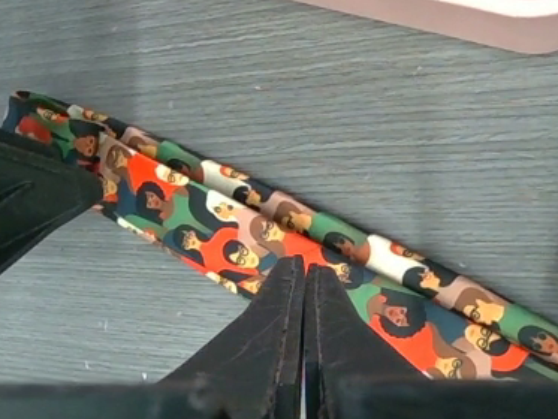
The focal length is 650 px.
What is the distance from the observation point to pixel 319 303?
116 mm

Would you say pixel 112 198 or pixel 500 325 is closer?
pixel 500 325

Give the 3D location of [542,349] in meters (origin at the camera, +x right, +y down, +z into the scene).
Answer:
(0.097, 0.052, 0.233)

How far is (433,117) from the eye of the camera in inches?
10.33

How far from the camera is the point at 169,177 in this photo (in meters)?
0.29

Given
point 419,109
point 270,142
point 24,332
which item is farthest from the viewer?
point 24,332

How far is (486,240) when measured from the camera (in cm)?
25.2

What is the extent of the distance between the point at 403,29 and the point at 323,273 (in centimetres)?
16.4

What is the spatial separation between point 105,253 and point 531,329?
0.20 meters

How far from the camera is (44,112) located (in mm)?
326

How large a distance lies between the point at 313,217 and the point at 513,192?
82mm

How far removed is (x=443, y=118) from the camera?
260mm

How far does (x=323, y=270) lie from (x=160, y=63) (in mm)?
207

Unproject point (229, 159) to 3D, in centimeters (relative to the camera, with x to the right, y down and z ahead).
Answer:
(-2.2, -2.3, 30.1)

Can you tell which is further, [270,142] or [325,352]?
[270,142]

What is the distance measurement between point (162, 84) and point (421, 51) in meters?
0.13

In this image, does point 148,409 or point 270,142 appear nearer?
point 148,409

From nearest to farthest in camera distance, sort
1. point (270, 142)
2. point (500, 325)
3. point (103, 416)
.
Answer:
point (103, 416)
point (500, 325)
point (270, 142)

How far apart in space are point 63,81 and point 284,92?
0.13 meters

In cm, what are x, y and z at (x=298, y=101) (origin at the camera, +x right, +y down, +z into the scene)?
(0.9, -4.8, 28.7)

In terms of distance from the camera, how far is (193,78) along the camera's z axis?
310mm

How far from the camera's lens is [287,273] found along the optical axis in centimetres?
13.8

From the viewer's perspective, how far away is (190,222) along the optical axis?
0.954 ft
